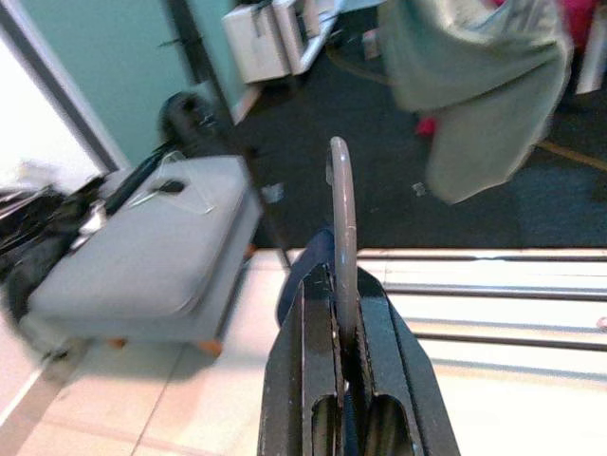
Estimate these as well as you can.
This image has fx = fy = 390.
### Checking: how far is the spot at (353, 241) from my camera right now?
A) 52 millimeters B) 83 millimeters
B

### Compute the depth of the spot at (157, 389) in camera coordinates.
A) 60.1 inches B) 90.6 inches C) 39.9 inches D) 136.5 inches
C

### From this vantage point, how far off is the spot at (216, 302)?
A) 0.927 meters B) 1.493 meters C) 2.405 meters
A

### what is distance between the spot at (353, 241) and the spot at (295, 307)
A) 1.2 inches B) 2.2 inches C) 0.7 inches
C

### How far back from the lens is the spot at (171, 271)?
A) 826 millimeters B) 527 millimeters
A

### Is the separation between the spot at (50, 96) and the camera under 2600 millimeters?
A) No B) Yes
B

